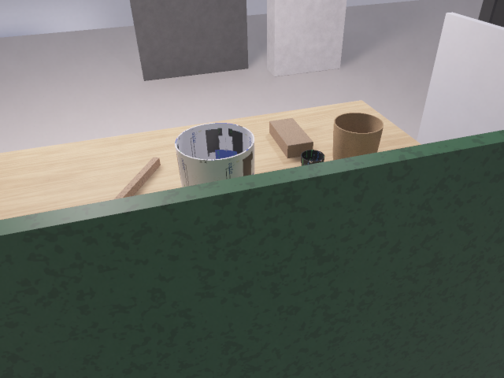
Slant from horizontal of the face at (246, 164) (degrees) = 89
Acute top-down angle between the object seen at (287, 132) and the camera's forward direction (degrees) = 15
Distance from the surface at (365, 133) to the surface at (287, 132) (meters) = 0.199
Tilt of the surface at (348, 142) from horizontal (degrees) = 87
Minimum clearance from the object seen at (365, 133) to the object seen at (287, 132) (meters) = 0.044
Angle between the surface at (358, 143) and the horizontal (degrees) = 87
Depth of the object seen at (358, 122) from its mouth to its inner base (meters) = 0.083
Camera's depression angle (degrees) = 35
